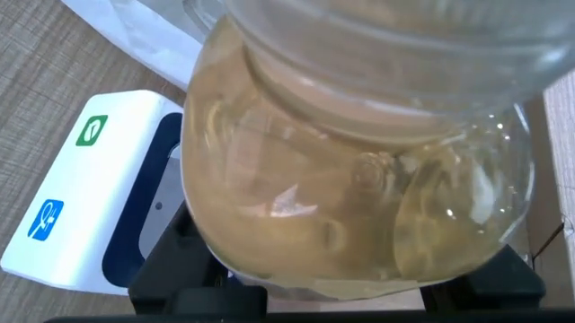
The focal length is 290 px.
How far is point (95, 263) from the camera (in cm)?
10.7
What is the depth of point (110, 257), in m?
0.111
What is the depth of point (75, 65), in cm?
15.2
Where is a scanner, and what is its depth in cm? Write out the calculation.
Position in the image: (99, 202)
Edge pixels: (59, 287), (164, 97)
Size in pixels = √((164 − 59)² + (287 − 97)²) = 217 px
Physical size ≈ 8.4 cm
Distance = focal length × physical size / size in pixels = 290 × 8.4 / 217 = 11.2 cm
